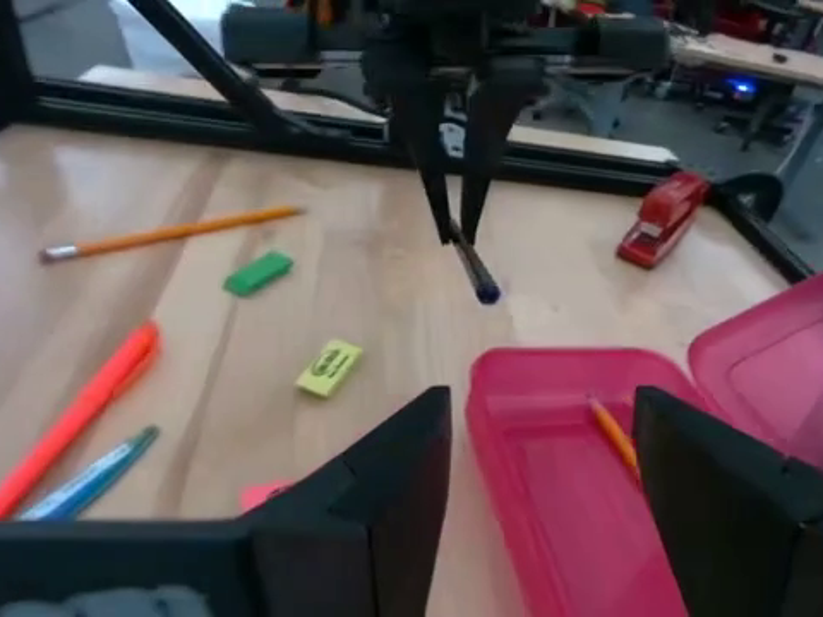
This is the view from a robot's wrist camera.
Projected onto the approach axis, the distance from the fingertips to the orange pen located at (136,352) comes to 18 cm.
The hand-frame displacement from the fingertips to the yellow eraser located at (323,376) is 11 cm to the left, 9 cm down and 19 cm forward.
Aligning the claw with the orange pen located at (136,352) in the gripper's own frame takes 20 cm to the left and 7 cm down.
